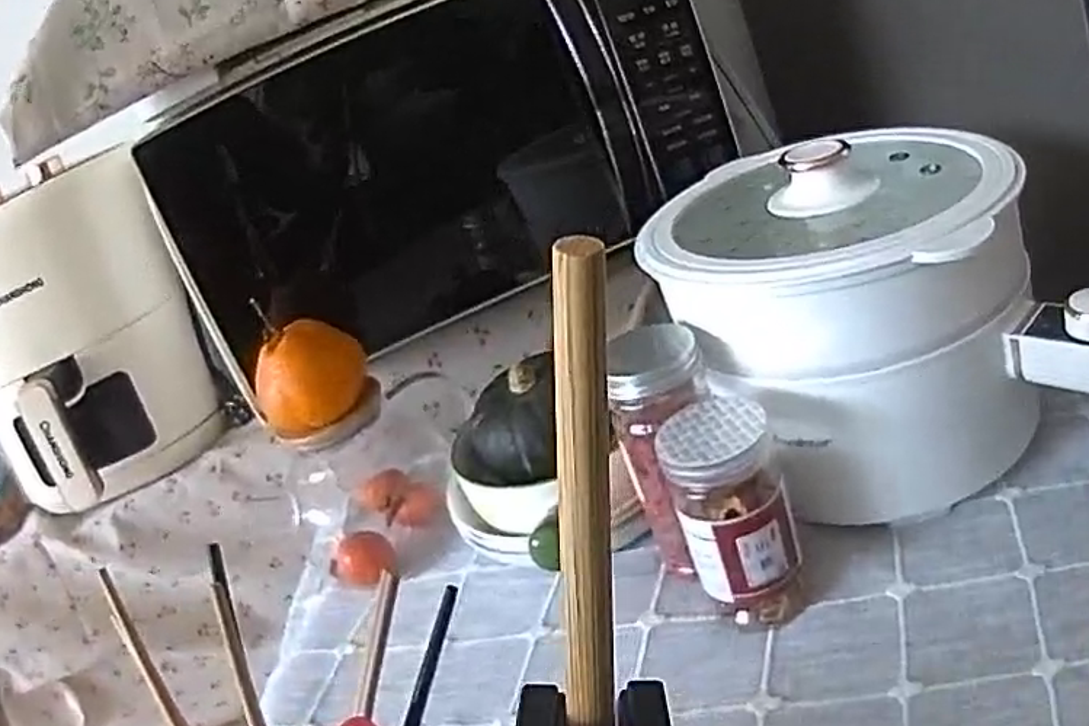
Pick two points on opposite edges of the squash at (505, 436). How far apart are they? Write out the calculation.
Real size ≈ 7.7 cm
Opposite edges: (505, 371), (505, 485)
Size in the image = 485 - 371 = 114 px
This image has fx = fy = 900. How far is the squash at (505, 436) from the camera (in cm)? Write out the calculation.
Distance = focal length × real size / size in the image = 900 × 7.7 / 114 = 60.8 cm
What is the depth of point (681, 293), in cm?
47.5
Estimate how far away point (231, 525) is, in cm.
76.4
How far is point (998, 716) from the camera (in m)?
0.381
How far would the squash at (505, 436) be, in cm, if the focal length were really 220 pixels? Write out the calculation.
Distance = focal length × real size / size in the image = 220 × 7.7 / 114 = 14.9 cm
